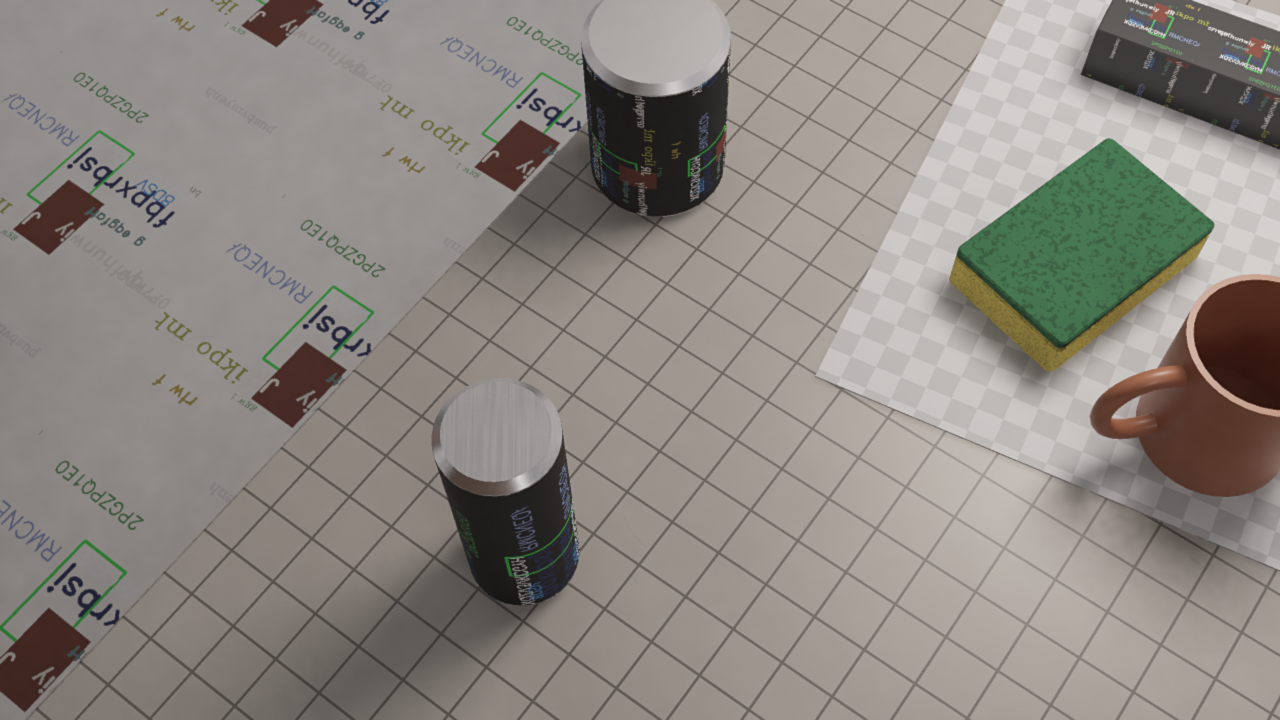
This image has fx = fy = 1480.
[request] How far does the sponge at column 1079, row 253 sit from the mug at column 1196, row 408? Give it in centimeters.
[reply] 11.5cm
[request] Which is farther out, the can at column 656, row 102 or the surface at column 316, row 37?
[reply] the surface at column 316, row 37
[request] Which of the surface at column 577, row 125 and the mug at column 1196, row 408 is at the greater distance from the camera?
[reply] the surface at column 577, row 125
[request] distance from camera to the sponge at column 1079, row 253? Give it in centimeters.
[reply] 75.4cm
